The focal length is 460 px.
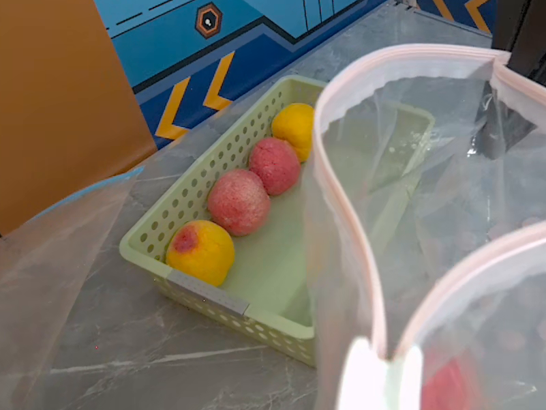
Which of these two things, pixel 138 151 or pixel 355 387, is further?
pixel 138 151

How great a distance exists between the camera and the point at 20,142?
58.3 cm

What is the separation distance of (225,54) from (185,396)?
18.09 inches

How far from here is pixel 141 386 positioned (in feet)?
1.50

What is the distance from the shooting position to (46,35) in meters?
0.55

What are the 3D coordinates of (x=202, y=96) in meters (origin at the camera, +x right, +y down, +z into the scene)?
(-0.096, -0.152, 0.720)

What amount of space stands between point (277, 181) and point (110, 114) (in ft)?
0.78

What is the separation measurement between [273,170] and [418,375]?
1.505 feet

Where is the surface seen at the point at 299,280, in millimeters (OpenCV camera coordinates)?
(32, 73, 489)

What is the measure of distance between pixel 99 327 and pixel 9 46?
0.921 ft

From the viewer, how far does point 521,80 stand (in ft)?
0.58

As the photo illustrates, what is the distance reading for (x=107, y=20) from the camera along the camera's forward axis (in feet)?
1.92

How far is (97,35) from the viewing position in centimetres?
58.5

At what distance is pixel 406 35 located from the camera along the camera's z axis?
0.79 m

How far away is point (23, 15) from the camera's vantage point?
529 millimetres

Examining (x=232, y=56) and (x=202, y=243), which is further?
(x=232, y=56)

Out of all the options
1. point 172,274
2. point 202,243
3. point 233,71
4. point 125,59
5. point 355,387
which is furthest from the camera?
point 233,71

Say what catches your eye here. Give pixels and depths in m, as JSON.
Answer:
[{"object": "white slider", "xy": [377, 408], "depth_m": 0.086}]
